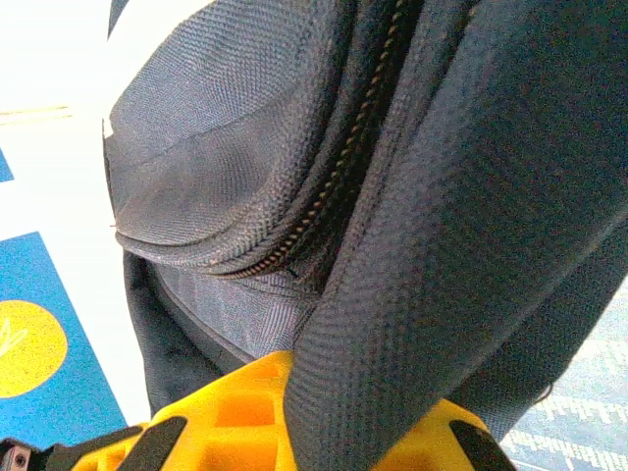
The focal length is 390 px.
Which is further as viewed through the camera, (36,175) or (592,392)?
(36,175)

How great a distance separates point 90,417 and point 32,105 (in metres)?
0.617

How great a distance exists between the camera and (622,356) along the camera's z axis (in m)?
0.165

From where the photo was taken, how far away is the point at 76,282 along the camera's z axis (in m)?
0.737

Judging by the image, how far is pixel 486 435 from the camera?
59 millimetres

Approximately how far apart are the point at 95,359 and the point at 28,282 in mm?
186

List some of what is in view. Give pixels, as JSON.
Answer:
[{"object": "dark webbing strap", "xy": [422, 276]}]

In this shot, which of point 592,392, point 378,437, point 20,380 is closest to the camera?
point 378,437

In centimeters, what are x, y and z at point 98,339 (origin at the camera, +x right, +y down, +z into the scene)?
(-40.6, 19.7, 72.7)

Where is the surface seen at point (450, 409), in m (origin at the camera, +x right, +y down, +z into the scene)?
(0.024, 0.030, 0.066)

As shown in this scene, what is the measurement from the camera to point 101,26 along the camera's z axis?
50.4 centimetres

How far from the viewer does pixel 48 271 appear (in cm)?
72.0

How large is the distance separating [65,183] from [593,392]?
896mm

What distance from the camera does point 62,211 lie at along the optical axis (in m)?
0.763

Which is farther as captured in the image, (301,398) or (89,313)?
(89,313)

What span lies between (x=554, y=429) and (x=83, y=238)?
82.1 centimetres

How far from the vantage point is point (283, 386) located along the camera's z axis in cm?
7.2

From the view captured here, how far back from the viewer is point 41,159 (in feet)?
2.539
